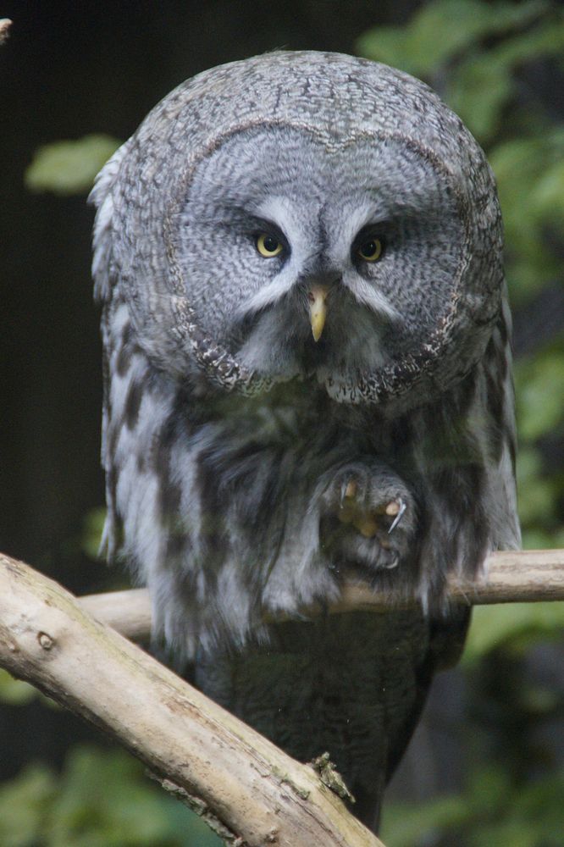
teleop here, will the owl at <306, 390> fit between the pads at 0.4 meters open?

Yes.

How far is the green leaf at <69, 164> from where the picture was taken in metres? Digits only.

1.103

